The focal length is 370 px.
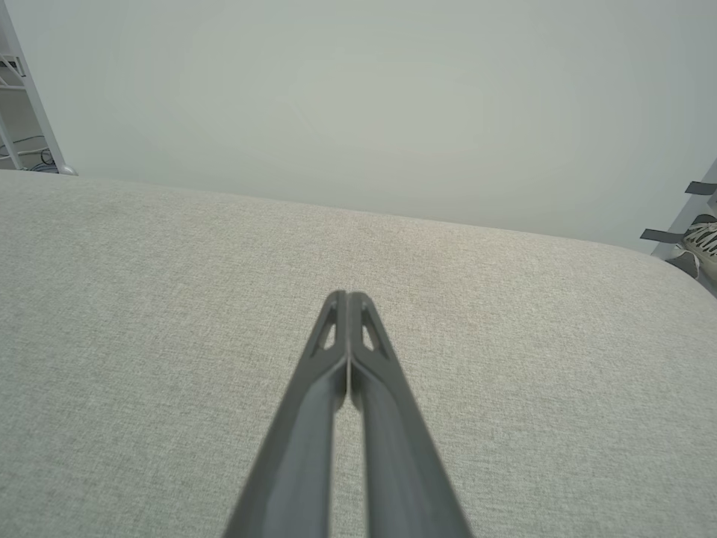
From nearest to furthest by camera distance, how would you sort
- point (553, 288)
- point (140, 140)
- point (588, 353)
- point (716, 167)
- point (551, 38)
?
point (588, 353) → point (553, 288) → point (551, 38) → point (716, 167) → point (140, 140)

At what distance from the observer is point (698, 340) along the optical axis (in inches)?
13.20

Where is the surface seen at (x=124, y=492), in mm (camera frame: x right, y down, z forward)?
(-125, 120, 184)

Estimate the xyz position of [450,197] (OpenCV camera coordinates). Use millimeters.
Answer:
(160, -125, 652)

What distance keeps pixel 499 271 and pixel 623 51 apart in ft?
1.22

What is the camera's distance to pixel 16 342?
0.789 ft

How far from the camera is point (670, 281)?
0.41 m

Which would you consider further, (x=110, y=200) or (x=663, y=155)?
(x=663, y=155)

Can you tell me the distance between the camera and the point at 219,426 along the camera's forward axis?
0.706ft

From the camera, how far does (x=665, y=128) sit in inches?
21.14

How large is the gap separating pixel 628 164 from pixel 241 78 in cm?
62.0

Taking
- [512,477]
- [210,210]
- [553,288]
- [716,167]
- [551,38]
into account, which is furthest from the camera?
[716,167]

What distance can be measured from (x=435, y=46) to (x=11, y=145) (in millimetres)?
1502

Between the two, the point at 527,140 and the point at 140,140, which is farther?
the point at 140,140

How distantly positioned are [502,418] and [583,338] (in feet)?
0.40

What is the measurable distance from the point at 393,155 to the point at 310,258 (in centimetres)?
33.9

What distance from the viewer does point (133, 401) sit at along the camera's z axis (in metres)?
0.22

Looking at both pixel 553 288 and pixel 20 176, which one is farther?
pixel 20 176

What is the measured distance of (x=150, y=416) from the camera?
0.21 meters

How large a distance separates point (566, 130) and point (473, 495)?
544 mm

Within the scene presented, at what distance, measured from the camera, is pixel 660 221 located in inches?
24.80

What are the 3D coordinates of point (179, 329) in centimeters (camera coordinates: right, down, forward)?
(-13.4, 4.6, 26.5)

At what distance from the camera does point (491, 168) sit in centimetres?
61.1
